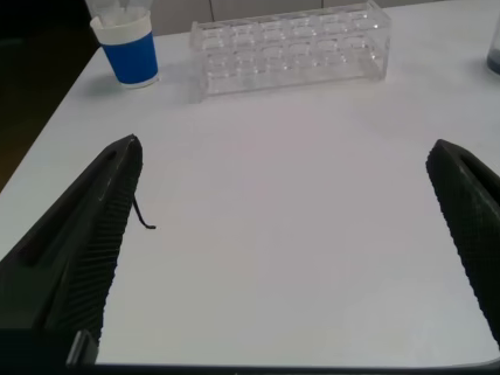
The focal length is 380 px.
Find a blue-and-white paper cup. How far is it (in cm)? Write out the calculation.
Position in the image: (127, 42)
Edge pixels: (120, 24), (130, 88)
Apparent size = √((130 − 120)² + (88 − 24)²) = 65 px
Actual size ≈ 8.6 cm
Distance from the camera = focal length × actual size / apparent size = 380 × 8.6 / 65 = 50.3 cm
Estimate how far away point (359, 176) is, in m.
0.348
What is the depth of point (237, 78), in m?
0.481
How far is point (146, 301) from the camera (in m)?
0.277
